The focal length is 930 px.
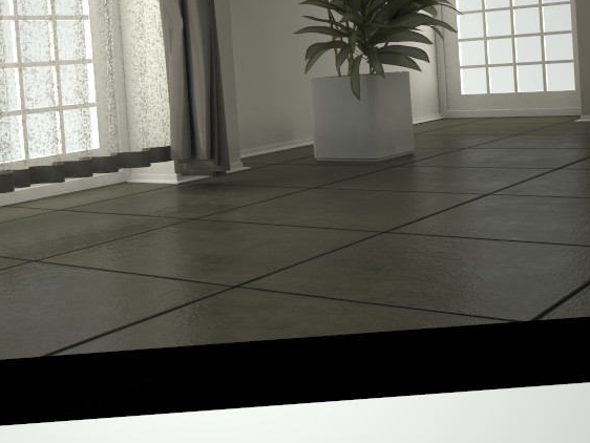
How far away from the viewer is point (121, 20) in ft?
10.4

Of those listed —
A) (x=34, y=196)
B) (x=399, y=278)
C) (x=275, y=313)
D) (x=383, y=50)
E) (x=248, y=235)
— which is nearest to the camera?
(x=275, y=313)

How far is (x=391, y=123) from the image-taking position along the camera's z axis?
3890 mm

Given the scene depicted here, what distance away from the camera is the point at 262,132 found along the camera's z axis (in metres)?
4.47

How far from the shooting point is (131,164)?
3.23 metres

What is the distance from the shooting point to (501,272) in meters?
1.85

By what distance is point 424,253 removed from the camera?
2.05 meters

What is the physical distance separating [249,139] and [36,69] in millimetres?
1625

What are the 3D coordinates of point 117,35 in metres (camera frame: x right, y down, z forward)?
(-0.62, -0.65, 3.18)

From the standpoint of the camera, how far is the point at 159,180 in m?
3.58

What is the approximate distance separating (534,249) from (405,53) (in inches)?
76.7

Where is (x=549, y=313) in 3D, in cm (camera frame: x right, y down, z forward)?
(41, 14, 156)

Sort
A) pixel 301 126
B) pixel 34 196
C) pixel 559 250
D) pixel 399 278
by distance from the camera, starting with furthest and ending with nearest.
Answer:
pixel 301 126
pixel 34 196
pixel 559 250
pixel 399 278

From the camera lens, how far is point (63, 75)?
299 centimetres

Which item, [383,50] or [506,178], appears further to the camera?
[383,50]

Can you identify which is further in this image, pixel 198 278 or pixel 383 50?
pixel 383 50

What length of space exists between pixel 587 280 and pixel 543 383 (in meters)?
0.29

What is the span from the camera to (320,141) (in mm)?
3964

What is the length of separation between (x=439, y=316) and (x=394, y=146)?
7.86ft

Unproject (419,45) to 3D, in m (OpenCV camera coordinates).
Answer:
(0.77, -1.08, 5.74)

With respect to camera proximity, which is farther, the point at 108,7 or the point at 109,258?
the point at 108,7

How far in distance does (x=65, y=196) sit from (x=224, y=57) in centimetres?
90

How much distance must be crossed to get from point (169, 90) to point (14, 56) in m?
0.67
